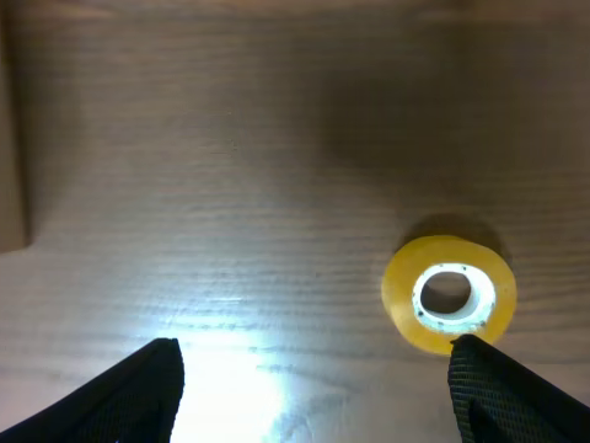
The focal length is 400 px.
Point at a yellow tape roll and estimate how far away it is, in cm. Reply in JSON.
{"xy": [436, 254], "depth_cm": 18.0}
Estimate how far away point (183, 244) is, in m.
0.190
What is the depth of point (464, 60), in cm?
18.7
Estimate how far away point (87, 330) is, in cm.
19.2
